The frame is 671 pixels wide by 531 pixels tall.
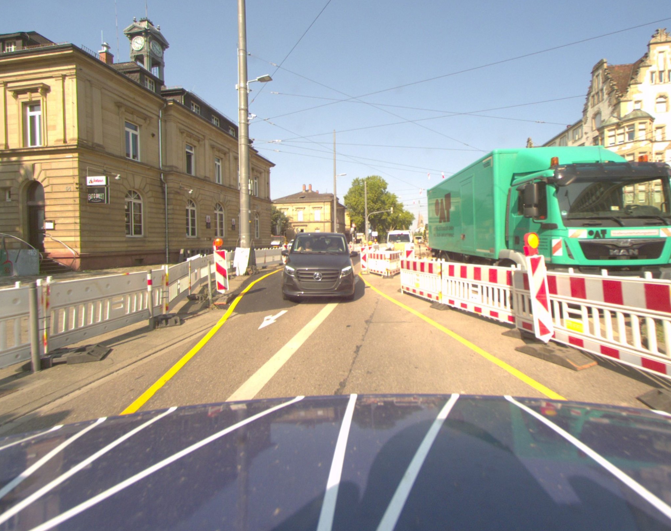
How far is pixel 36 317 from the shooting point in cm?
417

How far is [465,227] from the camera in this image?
8.34m

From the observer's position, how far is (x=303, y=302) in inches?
290

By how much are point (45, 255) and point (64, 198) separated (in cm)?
283

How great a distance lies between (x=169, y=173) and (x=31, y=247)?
765 cm

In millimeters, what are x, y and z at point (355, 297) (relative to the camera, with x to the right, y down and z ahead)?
(671, 959, 9144)

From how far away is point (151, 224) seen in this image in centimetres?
1882

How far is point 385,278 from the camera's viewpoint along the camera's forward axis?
12.6 m

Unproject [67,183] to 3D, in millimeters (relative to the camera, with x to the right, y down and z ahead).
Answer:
(-12435, -3872, 14707)

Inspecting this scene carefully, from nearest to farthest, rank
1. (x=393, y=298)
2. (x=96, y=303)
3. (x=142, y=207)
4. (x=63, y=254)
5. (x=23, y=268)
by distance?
(x=96, y=303) < (x=393, y=298) < (x=23, y=268) < (x=63, y=254) < (x=142, y=207)

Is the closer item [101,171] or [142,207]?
[101,171]

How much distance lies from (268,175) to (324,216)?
2780 cm

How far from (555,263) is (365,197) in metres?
65.0

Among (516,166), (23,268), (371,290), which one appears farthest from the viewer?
(23,268)

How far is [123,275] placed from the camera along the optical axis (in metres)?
14.6

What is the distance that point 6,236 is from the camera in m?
15.6

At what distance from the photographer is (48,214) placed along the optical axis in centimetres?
1517

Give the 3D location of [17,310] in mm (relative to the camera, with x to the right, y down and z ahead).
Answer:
(-3851, 524, 3994)

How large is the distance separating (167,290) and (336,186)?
27319 mm

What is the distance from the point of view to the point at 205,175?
2273 cm

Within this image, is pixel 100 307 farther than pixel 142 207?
No

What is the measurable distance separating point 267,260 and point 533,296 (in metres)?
14.7

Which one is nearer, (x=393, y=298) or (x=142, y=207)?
(x=393, y=298)
